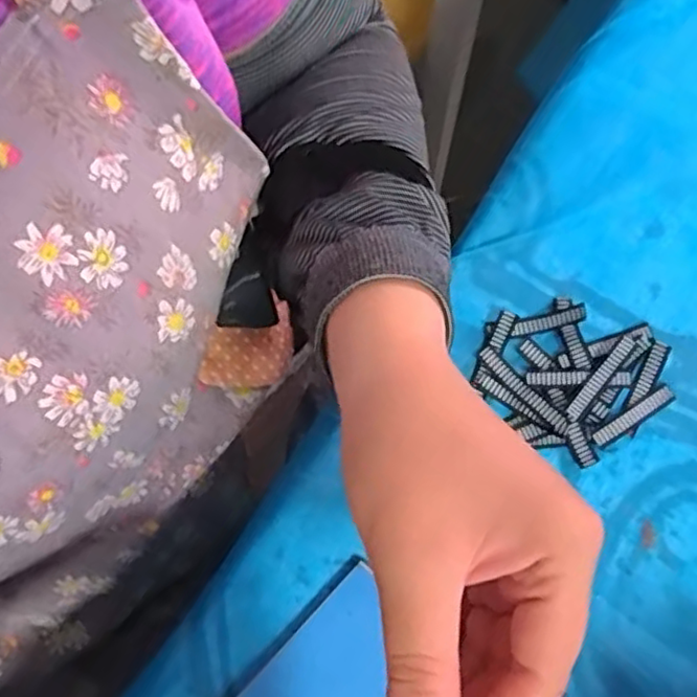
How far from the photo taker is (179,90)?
23.8cm

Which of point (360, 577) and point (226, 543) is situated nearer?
point (360, 577)

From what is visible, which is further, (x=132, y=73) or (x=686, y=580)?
(x=686, y=580)

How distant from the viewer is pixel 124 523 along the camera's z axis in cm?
32.5

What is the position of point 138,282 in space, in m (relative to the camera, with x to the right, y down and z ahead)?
(-0.076, -0.024, 0.246)

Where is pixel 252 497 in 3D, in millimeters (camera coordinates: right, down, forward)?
(-67, 104, 475)

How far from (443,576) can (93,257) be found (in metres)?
0.151

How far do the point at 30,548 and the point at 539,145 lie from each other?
1.056 ft

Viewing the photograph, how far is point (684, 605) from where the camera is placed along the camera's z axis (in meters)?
0.313

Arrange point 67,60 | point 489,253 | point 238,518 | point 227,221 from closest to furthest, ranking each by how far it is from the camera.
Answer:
point 67,60, point 227,221, point 489,253, point 238,518

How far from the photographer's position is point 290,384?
435 mm

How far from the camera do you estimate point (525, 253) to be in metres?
0.358

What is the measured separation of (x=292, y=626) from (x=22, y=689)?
24.5 centimetres

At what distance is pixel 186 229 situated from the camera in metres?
0.262

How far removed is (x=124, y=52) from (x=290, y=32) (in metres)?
0.117

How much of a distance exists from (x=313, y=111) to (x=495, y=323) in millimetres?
137

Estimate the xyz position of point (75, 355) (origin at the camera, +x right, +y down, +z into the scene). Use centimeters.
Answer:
(-9.5, 0.2, 23.6)

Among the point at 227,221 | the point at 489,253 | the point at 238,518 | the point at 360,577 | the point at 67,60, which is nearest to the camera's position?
the point at 67,60

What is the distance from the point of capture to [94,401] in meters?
0.248

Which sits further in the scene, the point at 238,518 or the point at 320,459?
the point at 238,518

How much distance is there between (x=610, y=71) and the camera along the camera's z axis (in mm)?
391

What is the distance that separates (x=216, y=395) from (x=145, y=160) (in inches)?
6.17

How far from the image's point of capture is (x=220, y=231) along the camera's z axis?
281mm
